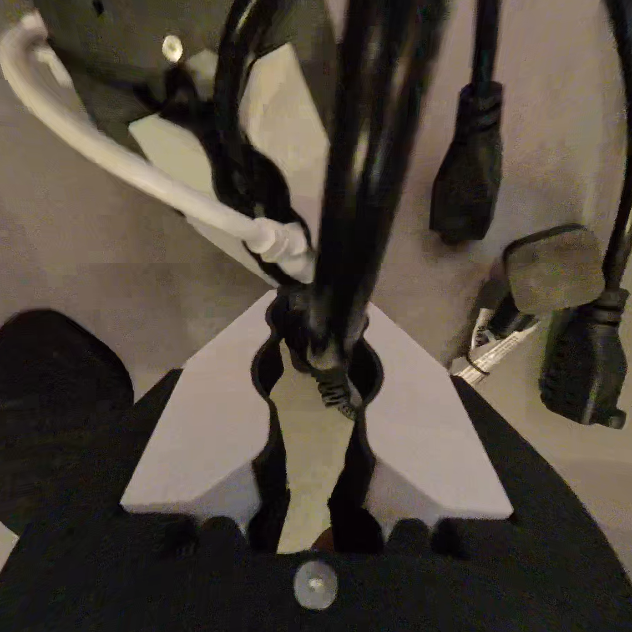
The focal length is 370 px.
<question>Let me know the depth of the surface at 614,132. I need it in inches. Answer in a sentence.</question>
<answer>The surface at 614,132 has a depth from the camera of 7.1 inches.</answer>
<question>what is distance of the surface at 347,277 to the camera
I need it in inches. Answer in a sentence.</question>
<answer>Seen from the camera, the surface at 347,277 lies at a depth of 2.8 inches.</answer>
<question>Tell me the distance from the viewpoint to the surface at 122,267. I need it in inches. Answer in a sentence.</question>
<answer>By my estimate, the surface at 122,267 is 10.3 inches from the camera.</answer>
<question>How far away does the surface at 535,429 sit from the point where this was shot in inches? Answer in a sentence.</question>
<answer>Measured from the camera, the surface at 535,429 is 7.9 inches away.</answer>
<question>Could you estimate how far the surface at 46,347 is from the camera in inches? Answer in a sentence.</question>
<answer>Looking through the camera, the surface at 46,347 is about 10.3 inches away.</answer>
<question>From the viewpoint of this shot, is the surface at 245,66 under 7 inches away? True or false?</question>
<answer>true</answer>
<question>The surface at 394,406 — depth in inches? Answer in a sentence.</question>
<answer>The distance between the lens and the surface at 394,406 is 3.2 inches.</answer>
